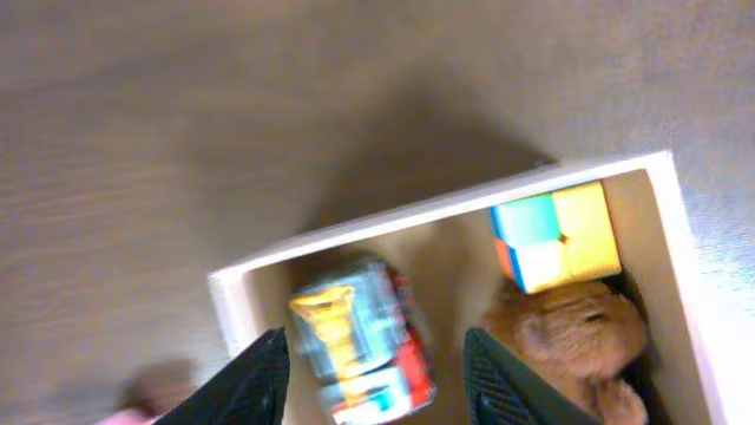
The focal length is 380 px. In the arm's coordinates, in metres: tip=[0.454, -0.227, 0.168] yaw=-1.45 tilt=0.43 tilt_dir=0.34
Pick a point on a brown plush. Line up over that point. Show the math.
Brown plush: at (570, 328)
Going straight down, the gripper lands at: (403, 254)
Error right in the picture ≈ 0.086 m
Error up in the picture ≈ -0.027 m
Picture right, in the arm's axes = (cos(yaw), sin(yaw)) = (cos(-1.45), sin(-1.45)) = (0.121, -0.993)
Picture up, in the arm's axes = (-sin(yaw), cos(yaw)) = (0.993, 0.121)
Move = error right × picture right + error up × picture up = 0.086 × (0.121, -0.993) + (-0.027) × (0.993, 0.121) = (-0.016, -0.089) m
Target = tip + move = (0.454, -0.227) + (-0.016, -0.089) = (0.438, -0.316) m
Length of the move = √((-0.016)² + (-0.089)²) = 0.090 m
Lined up already (within 0.02 m)? 0.090 ≥ 0.02, so no
